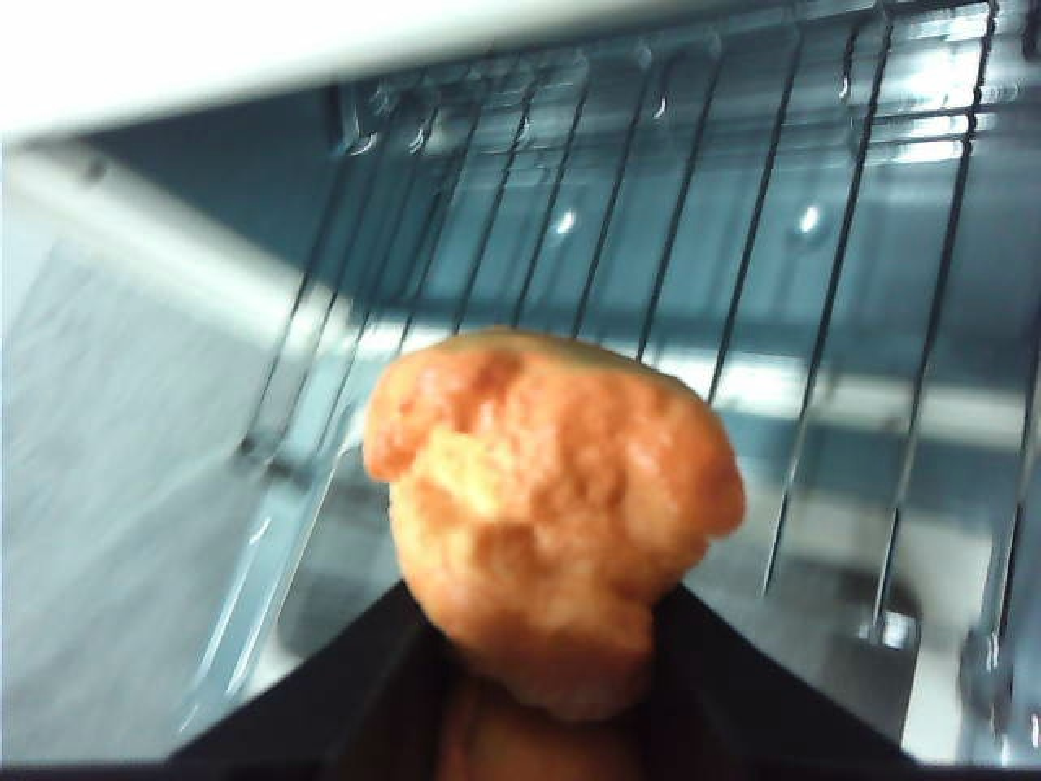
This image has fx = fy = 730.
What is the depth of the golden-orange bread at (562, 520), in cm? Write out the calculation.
Actual size: about 4.3 cm
Edge pixels: (369, 412), (674, 583)
Size in the image = sqrt((674 - 369)^2 + (583 - 412)^2) = 350 px
Distance from the camera = focal length * actual size / size in the image = 730 * 4.3 / 350 = 9.0 cm
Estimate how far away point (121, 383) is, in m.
0.508
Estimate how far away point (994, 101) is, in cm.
22.2
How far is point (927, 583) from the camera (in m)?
0.209
